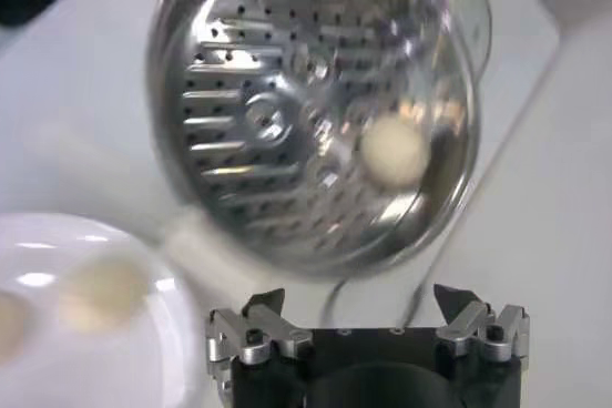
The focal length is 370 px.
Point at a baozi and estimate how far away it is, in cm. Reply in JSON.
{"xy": [391, 148], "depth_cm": 35.6}
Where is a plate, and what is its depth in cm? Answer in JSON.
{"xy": [55, 240], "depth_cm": 38.6}
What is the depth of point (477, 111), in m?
0.363
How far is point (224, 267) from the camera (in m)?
0.279
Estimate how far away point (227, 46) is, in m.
0.330
